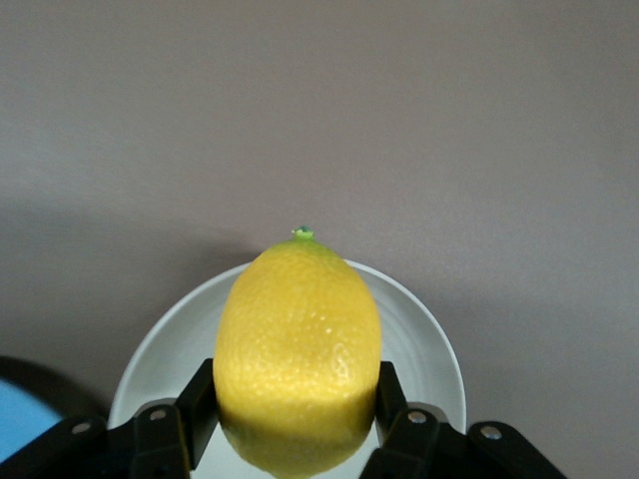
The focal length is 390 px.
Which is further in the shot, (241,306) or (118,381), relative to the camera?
(118,381)

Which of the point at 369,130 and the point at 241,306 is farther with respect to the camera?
the point at 369,130

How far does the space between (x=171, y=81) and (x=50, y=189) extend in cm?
8.8

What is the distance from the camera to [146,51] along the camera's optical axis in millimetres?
215

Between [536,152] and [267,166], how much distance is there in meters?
0.184

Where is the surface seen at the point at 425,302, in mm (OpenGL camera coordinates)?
(66, -38, -248)

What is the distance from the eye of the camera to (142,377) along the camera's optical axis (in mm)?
196

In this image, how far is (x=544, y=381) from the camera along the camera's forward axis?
0.266 meters

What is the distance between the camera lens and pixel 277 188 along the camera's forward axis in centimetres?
23.0

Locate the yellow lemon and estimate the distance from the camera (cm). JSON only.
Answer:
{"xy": [299, 354], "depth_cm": 11.1}

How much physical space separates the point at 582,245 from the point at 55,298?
1.100 feet

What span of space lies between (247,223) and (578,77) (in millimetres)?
252

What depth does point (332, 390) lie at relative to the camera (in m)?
0.111

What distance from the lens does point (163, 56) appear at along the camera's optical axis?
0.217 metres

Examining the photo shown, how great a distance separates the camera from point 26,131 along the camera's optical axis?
0.670 feet

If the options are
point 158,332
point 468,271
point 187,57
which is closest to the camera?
point 158,332

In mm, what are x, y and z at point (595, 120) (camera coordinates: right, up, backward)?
(194, 88, -273)

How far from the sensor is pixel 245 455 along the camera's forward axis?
0.119m

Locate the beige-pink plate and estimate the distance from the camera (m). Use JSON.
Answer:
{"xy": [419, 350], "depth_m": 0.227}
